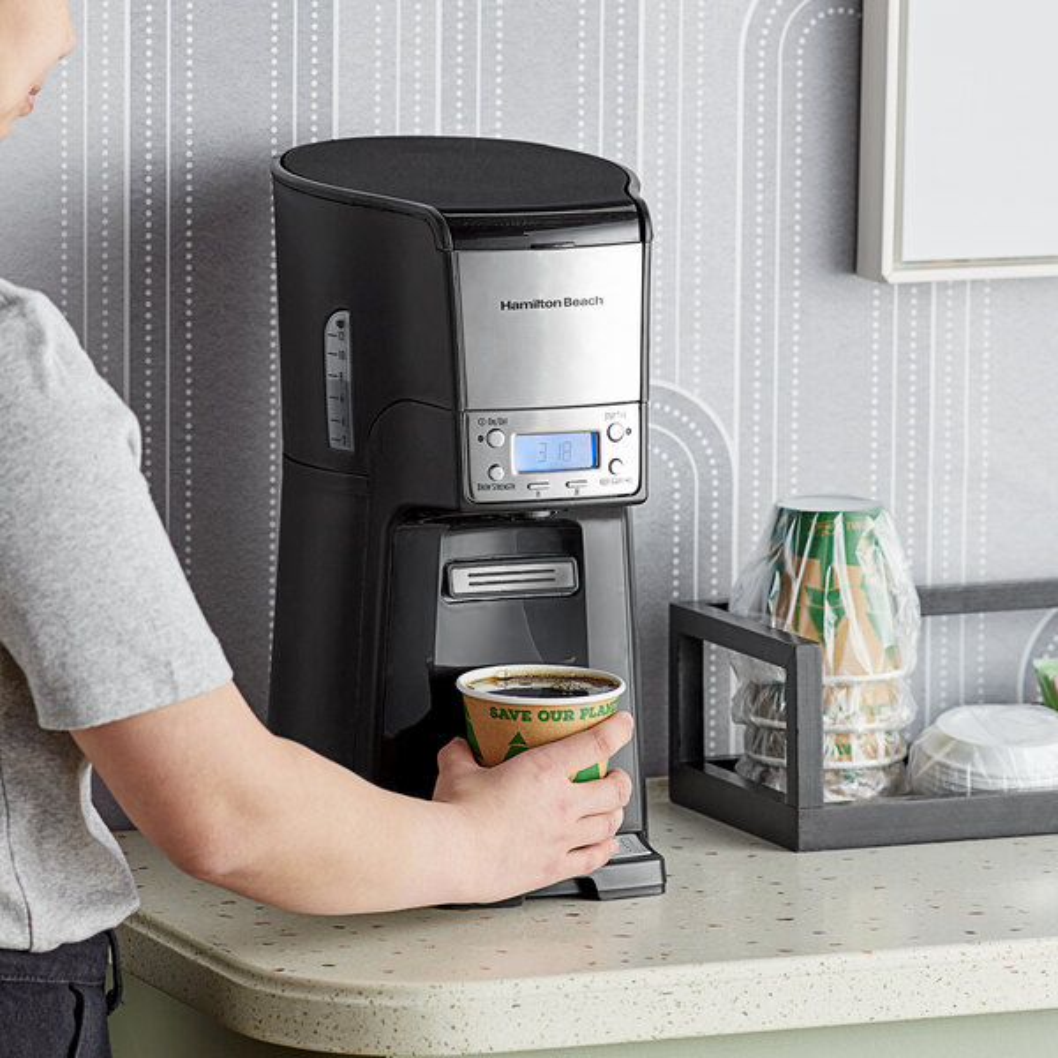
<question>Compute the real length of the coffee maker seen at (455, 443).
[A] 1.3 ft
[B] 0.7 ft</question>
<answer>[A]</answer>
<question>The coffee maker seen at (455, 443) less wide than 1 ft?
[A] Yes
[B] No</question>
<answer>[A]</answer>
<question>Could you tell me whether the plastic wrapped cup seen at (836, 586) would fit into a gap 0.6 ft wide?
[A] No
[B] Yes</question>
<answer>[B]</answer>
